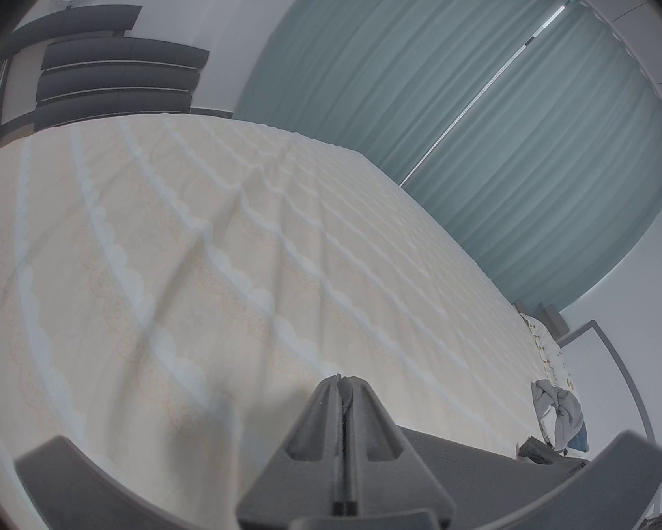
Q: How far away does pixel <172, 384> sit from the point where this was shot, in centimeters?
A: 9.0 centimeters.
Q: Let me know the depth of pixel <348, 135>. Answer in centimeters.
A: 132.7 centimeters, roughly.
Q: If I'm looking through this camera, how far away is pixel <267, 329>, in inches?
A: Close to 5.8 inches.
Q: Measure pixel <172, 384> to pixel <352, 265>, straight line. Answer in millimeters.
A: They're about 228 millimeters apart.
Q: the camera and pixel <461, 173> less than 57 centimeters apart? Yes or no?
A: no
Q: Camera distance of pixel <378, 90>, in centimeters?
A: About 111.4 centimeters.
